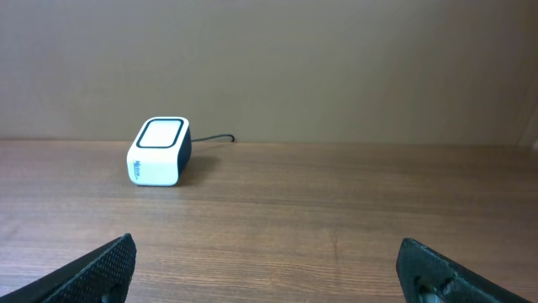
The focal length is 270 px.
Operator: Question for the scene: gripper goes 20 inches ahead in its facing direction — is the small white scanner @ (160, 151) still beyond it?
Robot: No.
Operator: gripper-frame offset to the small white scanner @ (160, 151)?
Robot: 7.3 inches to the left, 4.9 inches down, 13.8 inches forward.
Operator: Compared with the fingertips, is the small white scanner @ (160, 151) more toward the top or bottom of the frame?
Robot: Top.
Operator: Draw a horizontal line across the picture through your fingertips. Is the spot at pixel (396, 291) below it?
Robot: Yes.
